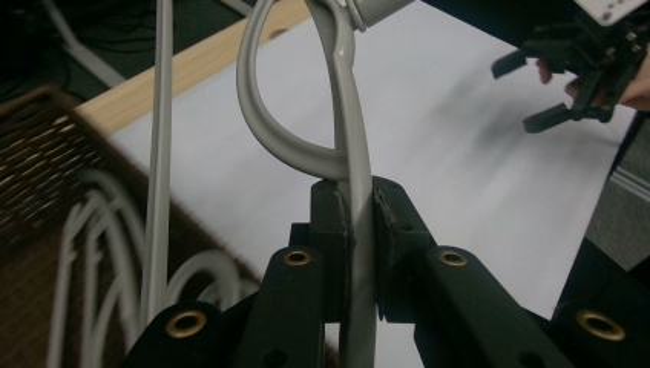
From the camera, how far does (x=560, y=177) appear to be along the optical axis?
431mm

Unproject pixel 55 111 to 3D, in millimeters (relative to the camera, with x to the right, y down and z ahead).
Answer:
(-238, -65, 292)

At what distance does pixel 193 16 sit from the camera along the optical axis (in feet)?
5.780

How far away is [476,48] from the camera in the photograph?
22.32 inches

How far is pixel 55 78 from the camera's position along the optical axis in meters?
1.405

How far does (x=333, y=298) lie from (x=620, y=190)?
5.570 feet

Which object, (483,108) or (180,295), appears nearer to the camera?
(180,295)

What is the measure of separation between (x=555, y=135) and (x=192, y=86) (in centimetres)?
53.4

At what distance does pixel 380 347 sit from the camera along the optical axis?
1.004 ft

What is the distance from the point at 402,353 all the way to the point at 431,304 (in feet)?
0.918

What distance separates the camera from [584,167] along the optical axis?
0.442m

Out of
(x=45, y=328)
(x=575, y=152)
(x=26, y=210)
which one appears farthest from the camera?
(x=575, y=152)

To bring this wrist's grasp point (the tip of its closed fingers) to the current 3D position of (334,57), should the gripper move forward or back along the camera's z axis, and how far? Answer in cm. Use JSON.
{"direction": "forward", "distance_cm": 2.2}

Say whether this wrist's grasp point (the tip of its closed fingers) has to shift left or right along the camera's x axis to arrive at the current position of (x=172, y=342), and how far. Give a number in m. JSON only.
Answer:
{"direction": "left", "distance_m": 0.034}

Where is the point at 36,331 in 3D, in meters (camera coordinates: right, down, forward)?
(-0.242, 0.124, 0.277)

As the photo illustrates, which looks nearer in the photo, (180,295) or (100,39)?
(180,295)

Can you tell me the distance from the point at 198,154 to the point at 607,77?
0.449 m

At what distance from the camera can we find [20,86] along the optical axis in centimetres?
136.8

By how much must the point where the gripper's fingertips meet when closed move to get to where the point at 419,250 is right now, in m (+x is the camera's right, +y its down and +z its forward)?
(0.012, 0.008, -0.037)

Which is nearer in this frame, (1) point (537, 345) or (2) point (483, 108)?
(1) point (537, 345)

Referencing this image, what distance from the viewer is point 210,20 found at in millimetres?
1752

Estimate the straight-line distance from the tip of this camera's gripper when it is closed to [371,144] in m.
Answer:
0.331

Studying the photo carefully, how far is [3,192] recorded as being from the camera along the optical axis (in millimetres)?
293

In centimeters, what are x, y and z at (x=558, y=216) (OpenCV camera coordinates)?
(28.1, 3.9, 39.8)

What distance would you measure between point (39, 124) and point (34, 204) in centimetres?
8.4

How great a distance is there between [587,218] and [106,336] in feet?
1.722

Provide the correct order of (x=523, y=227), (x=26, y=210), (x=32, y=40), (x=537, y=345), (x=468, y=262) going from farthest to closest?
(x=32, y=40)
(x=523, y=227)
(x=26, y=210)
(x=468, y=262)
(x=537, y=345)
